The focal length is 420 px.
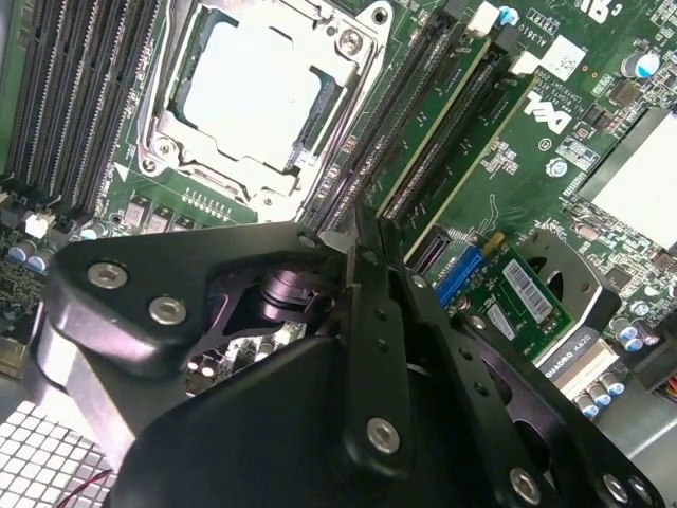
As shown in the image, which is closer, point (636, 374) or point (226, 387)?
point (226, 387)

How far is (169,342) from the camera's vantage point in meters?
0.07

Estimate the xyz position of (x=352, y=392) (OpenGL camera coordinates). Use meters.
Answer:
(0.003, -0.024, -0.071)

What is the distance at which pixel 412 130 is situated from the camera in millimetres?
163

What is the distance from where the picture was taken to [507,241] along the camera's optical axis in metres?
0.17

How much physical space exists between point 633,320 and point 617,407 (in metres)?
0.05

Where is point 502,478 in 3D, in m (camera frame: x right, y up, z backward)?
(0.027, -0.037, -0.067)

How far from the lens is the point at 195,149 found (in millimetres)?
168

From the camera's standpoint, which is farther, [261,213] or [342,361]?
[261,213]

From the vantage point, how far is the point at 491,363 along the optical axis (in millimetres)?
110

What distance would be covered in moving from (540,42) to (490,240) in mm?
79

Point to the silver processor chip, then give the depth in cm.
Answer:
(255,89), 15.6 cm

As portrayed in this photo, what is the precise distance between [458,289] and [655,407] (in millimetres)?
123

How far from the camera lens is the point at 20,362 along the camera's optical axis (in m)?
0.20

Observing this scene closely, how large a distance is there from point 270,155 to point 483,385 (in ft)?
0.39

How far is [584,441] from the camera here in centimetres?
8.9

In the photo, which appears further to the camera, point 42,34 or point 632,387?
point 632,387

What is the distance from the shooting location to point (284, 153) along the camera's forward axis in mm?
168
